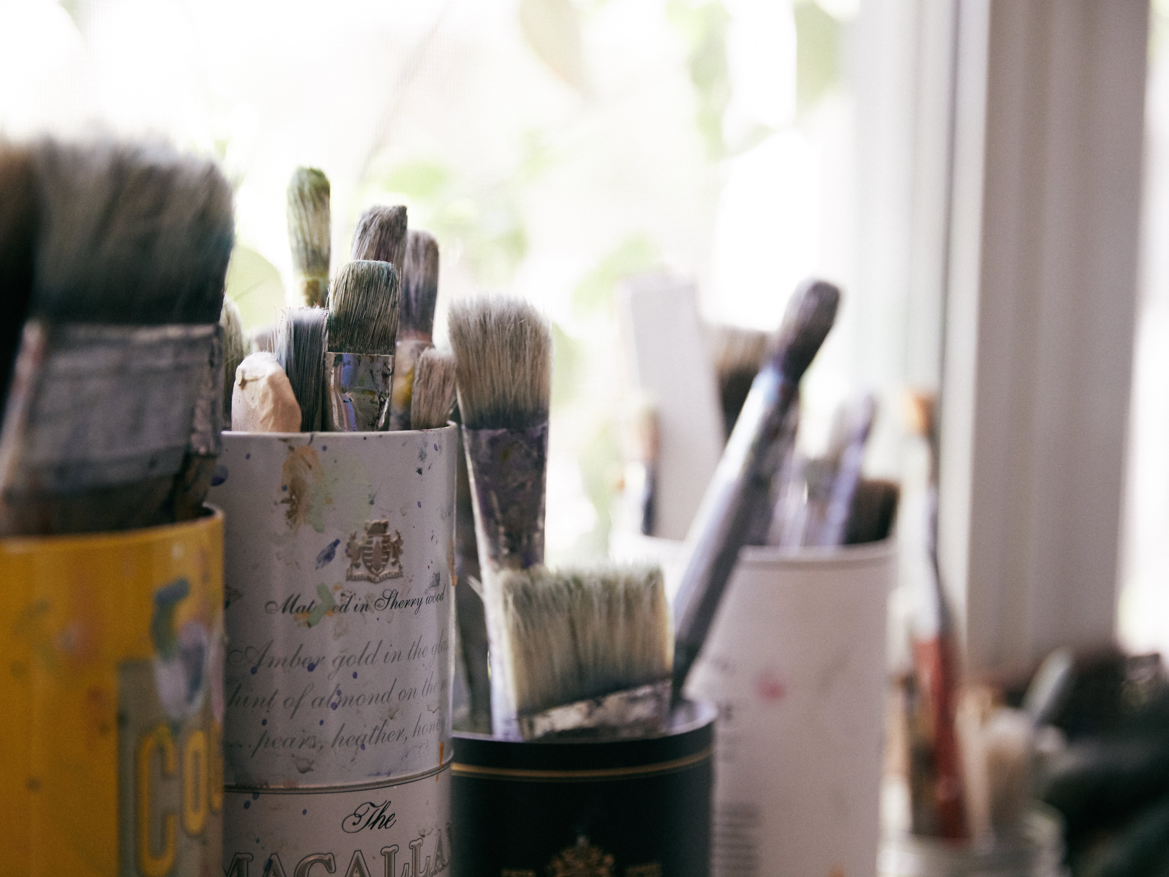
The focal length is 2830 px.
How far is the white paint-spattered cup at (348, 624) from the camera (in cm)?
112.0
